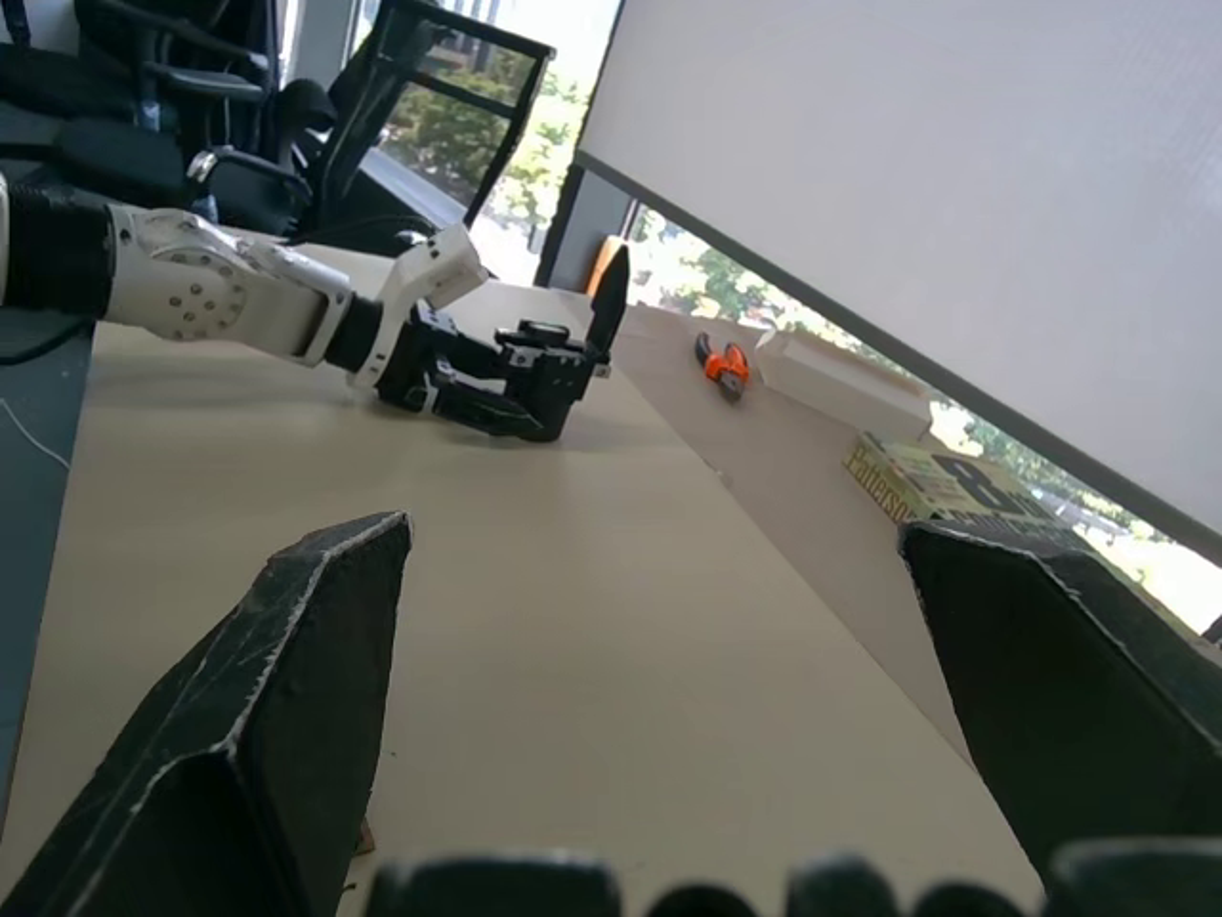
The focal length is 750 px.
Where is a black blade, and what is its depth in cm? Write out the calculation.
Position in the image: (613, 287)
Edges: (599, 354), (620, 248)
Size in the image = sqrt((620 - 599)^2 + (354 - 248)^2) = 108 px
True size: about 7.0 cm
Distance from the camera = focal length * true size / size in the image = 750 * 7.0 / 108 = 48.6 cm
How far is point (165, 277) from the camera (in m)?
0.366
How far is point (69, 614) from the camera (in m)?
0.269
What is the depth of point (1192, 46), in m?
0.786
